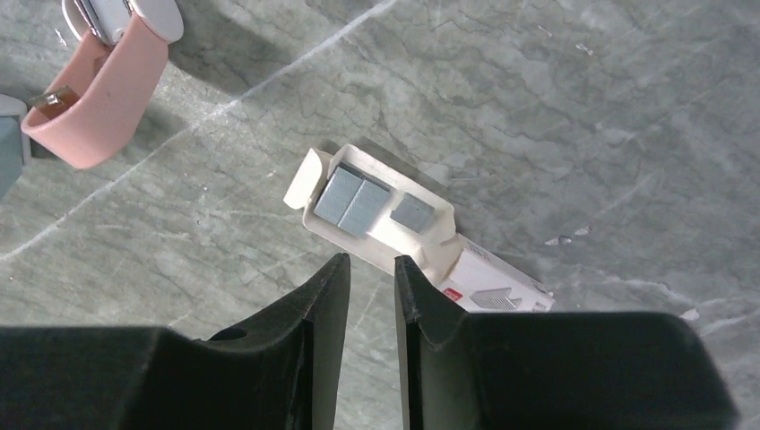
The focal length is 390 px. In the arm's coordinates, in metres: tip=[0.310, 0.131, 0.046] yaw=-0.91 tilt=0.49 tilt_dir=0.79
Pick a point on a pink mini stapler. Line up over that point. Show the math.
Pink mini stapler: pixel (85, 114)
Where the gripper would land: (379, 227)
Gap right in the image ≈ -0.072 m
Gap up in the image ≈ 0.059 m
Image right, in the arm's axes = (cos(yaw), sin(yaw)) = (cos(-0.91), sin(-0.91)) = (0.614, -0.790)
Image up, in the arm's axes = (-sin(yaw), cos(yaw)) = (0.790, 0.614)
Move = gap right × image right + gap up × image up = -0.072 × (0.614, -0.790) + 0.059 × (0.790, 0.614) = (0.002, 0.093) m
Target = tip + move = (0.310, 0.131) + (0.002, 0.093) = (0.312, 0.224) m
Length of the move = √(0.002² + 0.093²) = 0.093 m
Lined up before the move (within 0.02 m)? 0.093 ≥ 0.02, so no
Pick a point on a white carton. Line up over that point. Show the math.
White carton: pixel (481, 282)
Where the gripper would land: (379, 227)
Gap right in the image ≈ 0.046 m
Gap up in the image ≈ -0.017 m
Image right, in the arm's axes = (cos(yaw), sin(yaw)) = (cos(-0.91), sin(-0.91)) = (0.614, -0.790)
Image up, in the arm's axes = (-sin(yaw), cos(yaw)) = (0.790, 0.614)
Move = gap right × image right + gap up × image up = 0.046 × (0.614, -0.790) + (-0.017) × (0.790, 0.614) = (0.015, -0.047) m
Target = tip + move = (0.310, 0.131) + (0.015, -0.047) = (0.325, 0.084) m
Length of the move = √(0.015² + (-0.047)²) = 0.049 m
Lined up before the move (within 0.02 m)? 0.049 ≥ 0.02, so no
